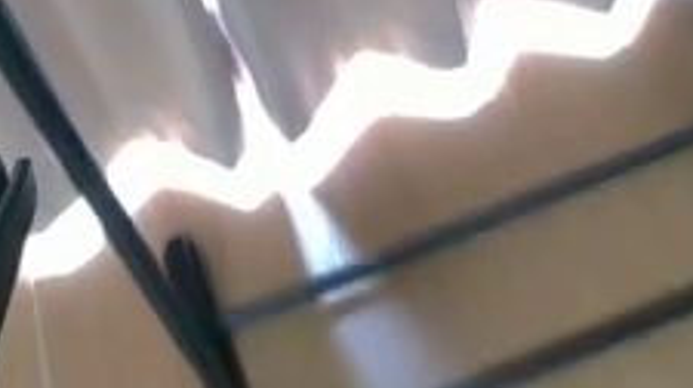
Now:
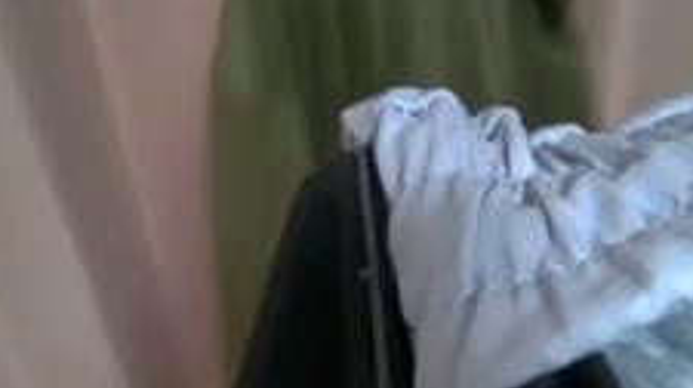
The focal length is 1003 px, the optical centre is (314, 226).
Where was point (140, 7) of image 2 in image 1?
out of view
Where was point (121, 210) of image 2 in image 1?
out of view
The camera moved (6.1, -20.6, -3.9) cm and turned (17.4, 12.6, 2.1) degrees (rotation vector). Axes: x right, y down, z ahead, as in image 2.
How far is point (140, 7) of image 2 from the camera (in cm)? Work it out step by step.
Same point in image 1: out of view, so can't triangulate
Estimated depth ≈ 72.4 cm
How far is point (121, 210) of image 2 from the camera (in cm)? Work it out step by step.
Same point in image 1: out of view, so can't triangulate
Estimated depth ≈ 82.2 cm
